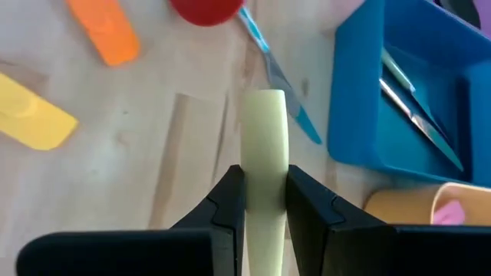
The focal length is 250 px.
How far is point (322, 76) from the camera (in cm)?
27.7
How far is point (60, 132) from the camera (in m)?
0.17
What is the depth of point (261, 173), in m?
0.10
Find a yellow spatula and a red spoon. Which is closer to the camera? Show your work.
Yellow spatula: pixel (36, 123), depth ≈ 16.4 cm
Red spoon: pixel (207, 12), depth ≈ 19.3 cm
Depths: 16.4 < 19.3
Closer: yellow spatula
